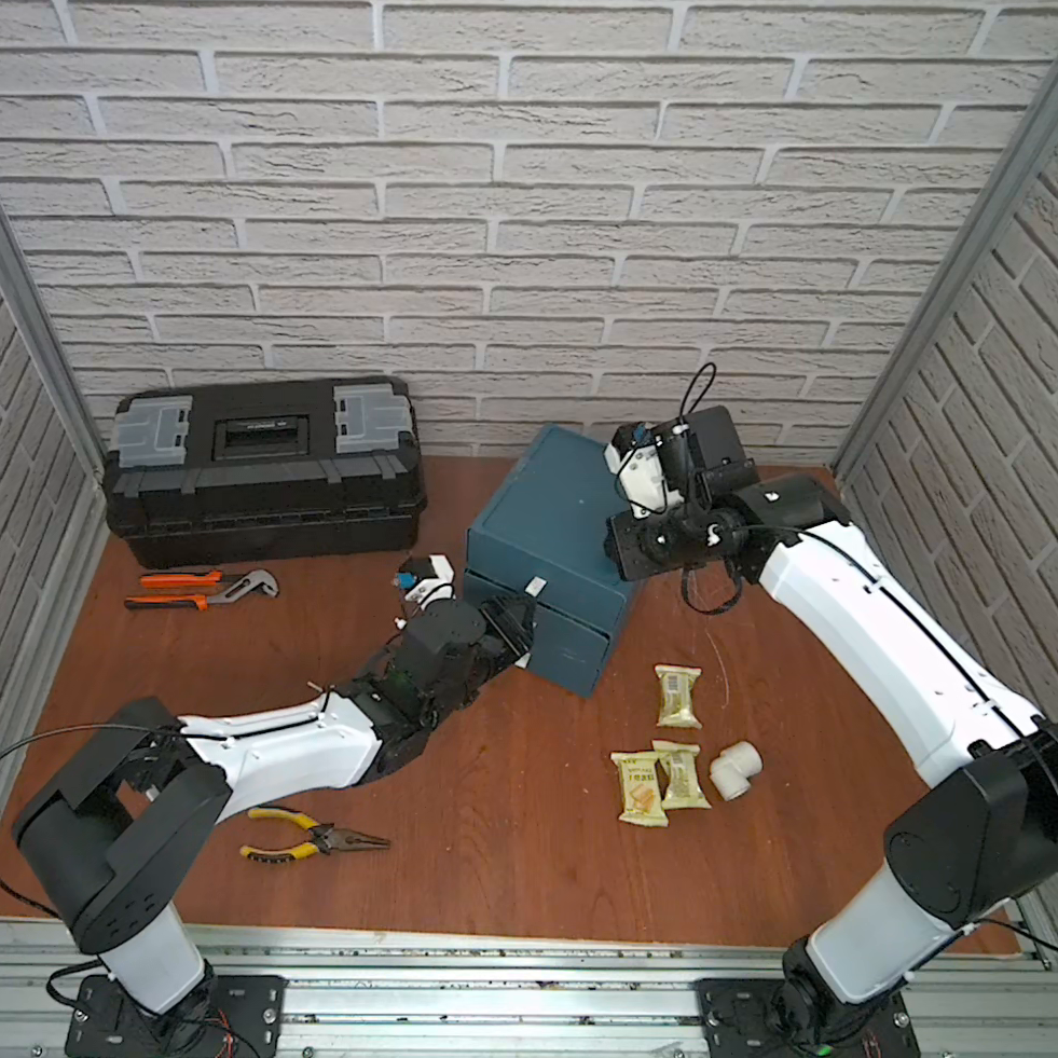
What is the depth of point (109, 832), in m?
0.47
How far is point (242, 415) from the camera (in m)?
1.05
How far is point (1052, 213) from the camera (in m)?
0.86
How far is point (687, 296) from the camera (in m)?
1.04
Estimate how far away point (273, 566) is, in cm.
109.8
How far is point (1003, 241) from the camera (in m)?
0.93
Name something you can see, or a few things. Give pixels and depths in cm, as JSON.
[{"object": "black plastic toolbox", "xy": [292, 469], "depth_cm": 98.8}]
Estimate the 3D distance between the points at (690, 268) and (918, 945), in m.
0.79
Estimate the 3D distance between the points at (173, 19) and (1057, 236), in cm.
96.6
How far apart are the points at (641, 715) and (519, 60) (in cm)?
75.4
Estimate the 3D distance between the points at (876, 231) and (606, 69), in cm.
40.9
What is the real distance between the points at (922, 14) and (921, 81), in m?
0.07
